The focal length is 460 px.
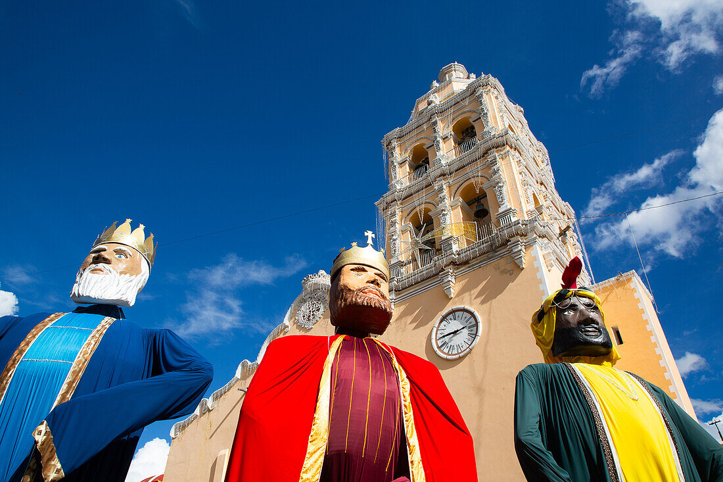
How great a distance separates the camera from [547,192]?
1284 cm

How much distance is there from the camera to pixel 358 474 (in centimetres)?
262

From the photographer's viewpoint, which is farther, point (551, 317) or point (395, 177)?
point (395, 177)

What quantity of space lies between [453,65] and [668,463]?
56.0 feet

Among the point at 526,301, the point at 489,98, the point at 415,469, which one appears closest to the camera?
the point at 415,469

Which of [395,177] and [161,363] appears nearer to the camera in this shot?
[161,363]

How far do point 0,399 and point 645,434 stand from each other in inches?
147

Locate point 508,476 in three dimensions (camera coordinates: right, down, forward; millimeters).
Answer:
(2221, 3557, 7008)

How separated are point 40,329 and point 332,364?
182 centimetres

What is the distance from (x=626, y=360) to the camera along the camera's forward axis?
809 centimetres

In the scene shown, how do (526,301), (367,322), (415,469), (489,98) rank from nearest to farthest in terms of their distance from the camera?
(415,469), (367,322), (526,301), (489,98)

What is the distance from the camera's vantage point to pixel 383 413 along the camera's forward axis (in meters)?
2.88

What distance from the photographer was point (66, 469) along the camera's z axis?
216 cm

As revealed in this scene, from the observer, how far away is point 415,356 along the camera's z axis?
3.71 m

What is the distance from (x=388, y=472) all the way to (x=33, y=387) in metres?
2.07

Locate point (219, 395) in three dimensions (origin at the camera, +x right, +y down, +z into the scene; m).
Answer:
(-4.40, 4.77, 14.33)

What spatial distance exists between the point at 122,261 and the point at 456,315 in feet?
23.5

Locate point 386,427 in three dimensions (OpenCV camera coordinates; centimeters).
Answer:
(15, 114, 284)

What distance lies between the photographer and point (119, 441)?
265 centimetres

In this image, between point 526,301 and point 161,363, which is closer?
point 161,363

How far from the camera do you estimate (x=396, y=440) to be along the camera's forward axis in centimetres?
284

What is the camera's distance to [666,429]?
298cm

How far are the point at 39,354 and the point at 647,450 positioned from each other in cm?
365
